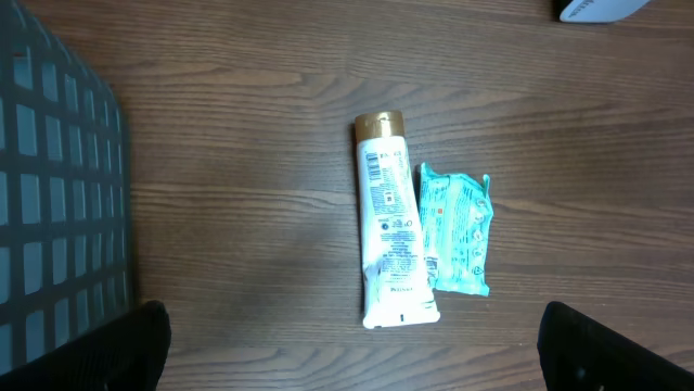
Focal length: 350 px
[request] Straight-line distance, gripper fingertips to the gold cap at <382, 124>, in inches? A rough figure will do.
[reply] Distance is 10 in.
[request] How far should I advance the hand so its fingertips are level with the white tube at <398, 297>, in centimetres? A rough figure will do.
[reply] Around 19 cm to go.
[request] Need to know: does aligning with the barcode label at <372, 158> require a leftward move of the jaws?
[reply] no
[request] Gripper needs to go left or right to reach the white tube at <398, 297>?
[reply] Should be right.
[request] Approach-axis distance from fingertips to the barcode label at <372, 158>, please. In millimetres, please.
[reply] About 243 mm.
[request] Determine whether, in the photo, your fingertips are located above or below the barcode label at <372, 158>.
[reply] The fingertips appear below the barcode label at <372, 158> in the photo.
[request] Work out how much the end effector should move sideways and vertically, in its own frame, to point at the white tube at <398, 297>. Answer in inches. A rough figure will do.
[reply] You'd move 2 in right and 6 in down.
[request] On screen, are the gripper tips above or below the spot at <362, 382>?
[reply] The gripper tips appear above the spot at <362, 382> in the picture.
